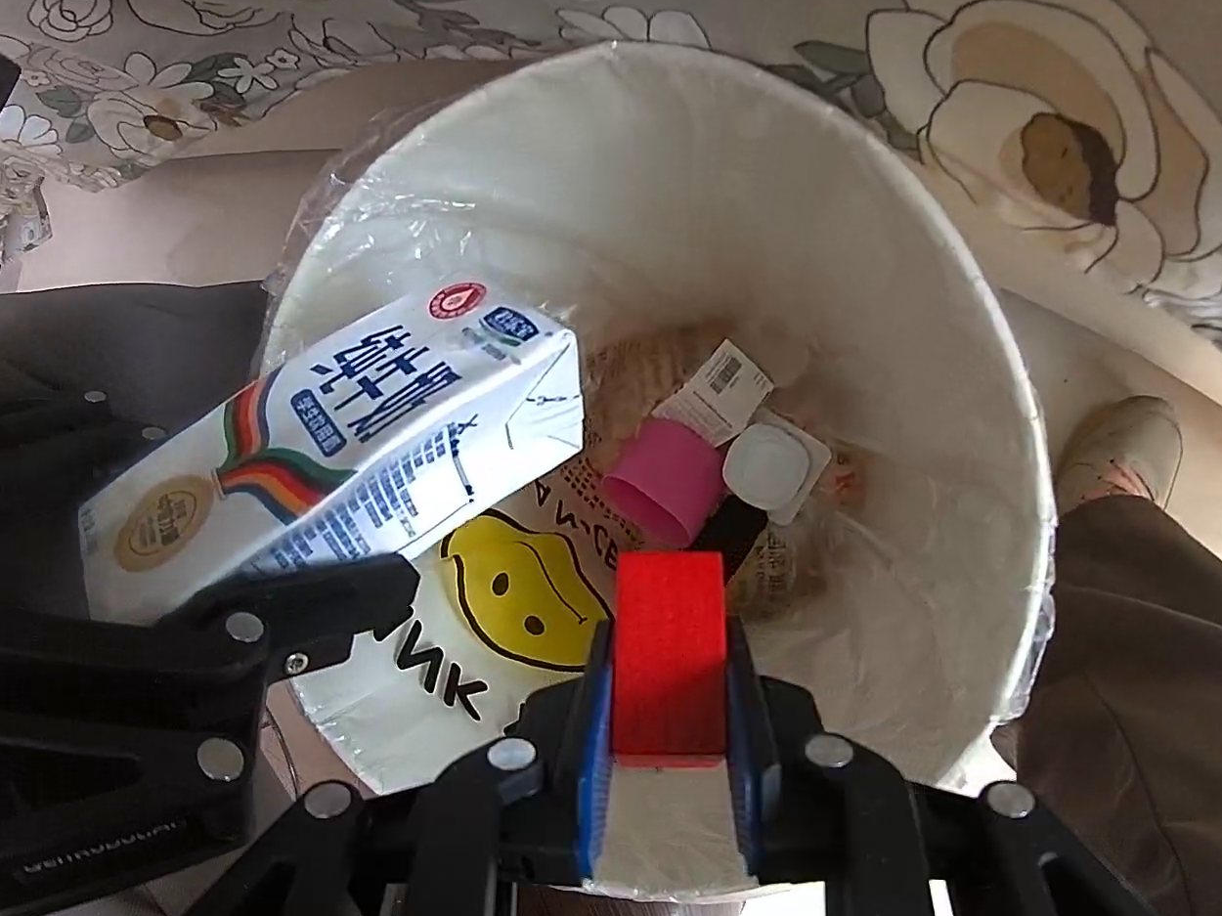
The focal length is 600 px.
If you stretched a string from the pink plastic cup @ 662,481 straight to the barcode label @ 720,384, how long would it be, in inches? ~2.6 inches
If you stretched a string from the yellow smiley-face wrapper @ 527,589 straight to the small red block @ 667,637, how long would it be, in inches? ~7.7 inches
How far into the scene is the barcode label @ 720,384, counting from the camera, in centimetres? ~34.9 centimetres
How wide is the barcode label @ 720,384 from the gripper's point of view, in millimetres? ~56 millimetres
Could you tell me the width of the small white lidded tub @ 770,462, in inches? ~2.1 inches
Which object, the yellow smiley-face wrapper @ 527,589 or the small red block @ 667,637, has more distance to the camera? the yellow smiley-face wrapper
